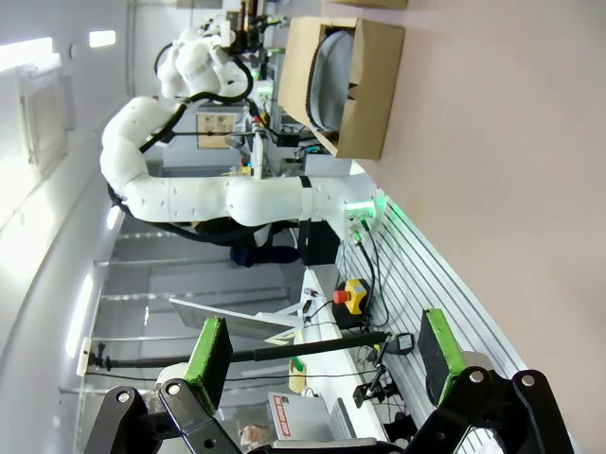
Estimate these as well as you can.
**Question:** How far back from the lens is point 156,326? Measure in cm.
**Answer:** 345.2 cm from the camera.

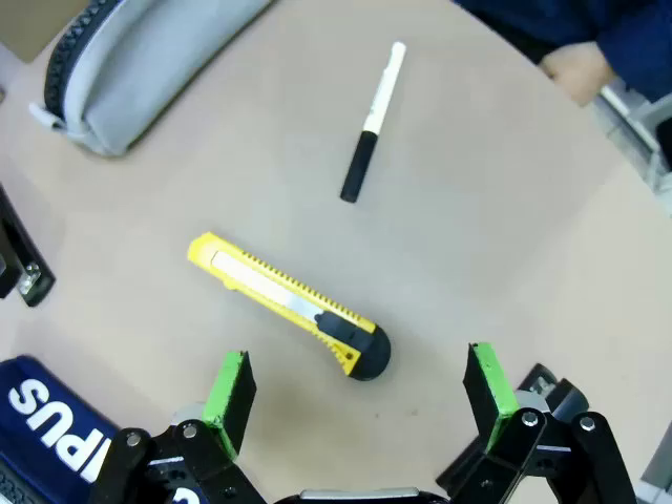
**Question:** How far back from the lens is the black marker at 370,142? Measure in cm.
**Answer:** 25.3 cm from the camera.

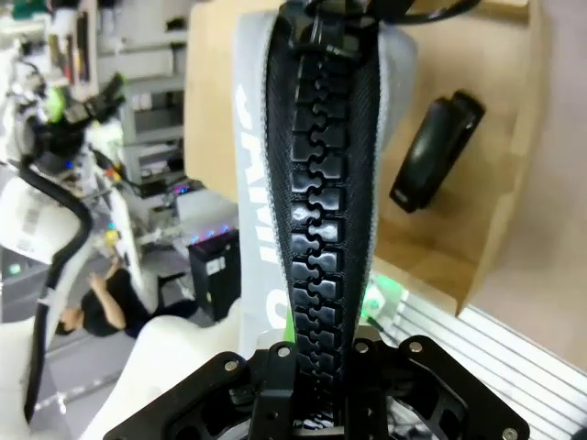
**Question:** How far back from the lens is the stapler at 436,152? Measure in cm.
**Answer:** 24.9 cm from the camera.

